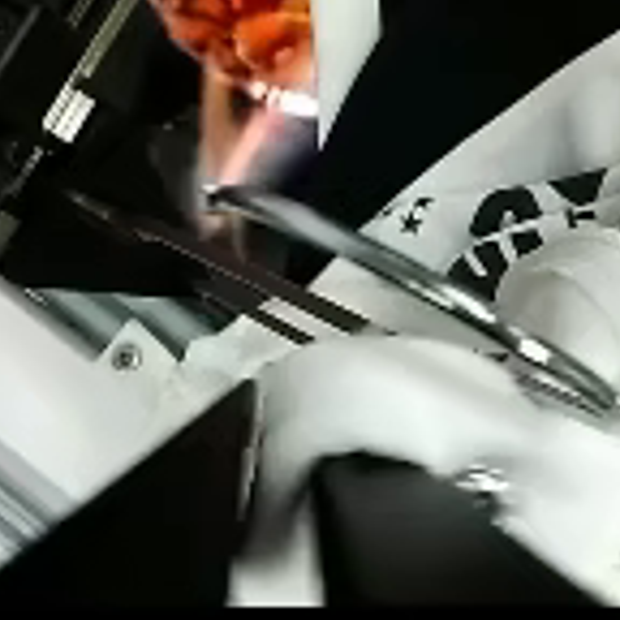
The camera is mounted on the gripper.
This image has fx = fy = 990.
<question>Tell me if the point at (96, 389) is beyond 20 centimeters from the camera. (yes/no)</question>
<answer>Yes.</answer>
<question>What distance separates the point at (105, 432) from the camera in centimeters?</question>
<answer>The point at (105, 432) has a depth from the camera of 47.1 centimeters.</answer>
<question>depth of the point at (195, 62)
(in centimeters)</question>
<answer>The point at (195, 62) is at a depth of 41.8 centimeters.</answer>
